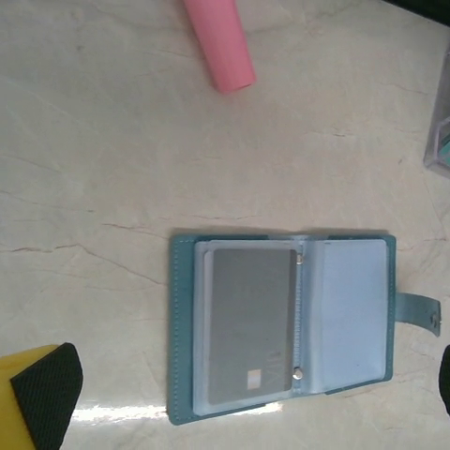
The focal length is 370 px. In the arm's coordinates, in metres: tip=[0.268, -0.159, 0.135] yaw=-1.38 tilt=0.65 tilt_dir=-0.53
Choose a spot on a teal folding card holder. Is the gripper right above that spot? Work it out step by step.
Teal folding card holder: at (279, 318)
Spot straight below the gripper: (159, 296)
Offset right in the image ~ 0.068 m
Offset up in the image ~ -0.016 m
Image right, in the arm's axes = (cos(yaw), sin(yaw)) = (cos(-1.38), sin(-1.38)) = (0.190, -0.982)
Image up, in the arm's axes = (-sin(yaw), cos(yaw)) = (0.982, 0.190)
Move = offset right * image right + offset up * image up = 0.068 * (0.190, -0.982) + (-0.016) * (0.982, 0.190) = (-0.003, -0.070) m
Target = tip + move = (0.268, -0.159) + (-0.003, -0.070) = (0.265, -0.229) m
Distance to move = sqrt((-0.003)**2 + (-0.070)**2) = 0.070 m
Lined up (within 0.02 m)? 0.070 >= 0.02, so no
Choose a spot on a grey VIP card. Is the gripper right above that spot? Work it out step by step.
Grey VIP card: at (253, 304)
Spot straight below the gripper: (159, 296)
Offset right in the image ~ 0.051 m
Offset up in the image ~ -0.007 m
Image right, in the arm's axes = (cos(yaw), sin(yaw)) = (cos(-1.38), sin(-1.38)) = (0.190, -0.982)
Image up, in the arm's axes = (-sin(yaw), cos(yaw)) = (0.982, 0.190)
Move = offset right * image right + offset up * image up = 0.051 * (0.190, -0.982) + (-0.007) * (0.982, 0.190) = (0.003, -0.051) m
Target = tip + move = (0.268, -0.159) + (0.003, -0.051) = (0.271, -0.210) m
Distance to move = sqrt(0.003**2 + (-0.051)**2) = 0.051 m
Lined up (within 0.02 m)? 0.051 >= 0.02, so no
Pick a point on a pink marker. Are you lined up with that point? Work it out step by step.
Pink marker: at (216, 18)
Spot straight below the gripper: (159, 296)
Offset right in the image ~ 0.022 m
Offset up in the image ~ 0.144 m
Image right, in the arm's axes = (cos(yaw), sin(yaw)) = (cos(-1.38), sin(-1.38)) = (0.190, -0.982)
Image up, in the arm's axes = (-sin(yaw), cos(yaw)) = (0.982, 0.190)
Move = offset right * image right + offset up * image up = 0.022 * (0.190, -0.982) + 0.144 * (0.982, 0.190) = (0.146, 0.006) m
Target = tip + move = (0.268, -0.159) + (0.146, 0.006) = (0.414, -0.153) m
Distance to move = sqrt(0.146**2 + 0.006**2) = 0.146 m
Lined up (within 0.02 m)? 0.146 >= 0.02, so no
